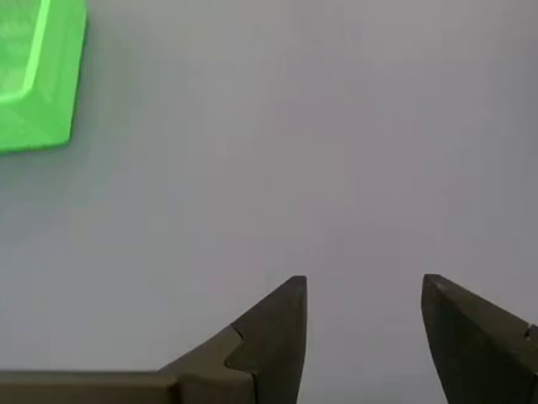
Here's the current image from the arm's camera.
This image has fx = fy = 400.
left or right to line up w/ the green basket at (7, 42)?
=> left
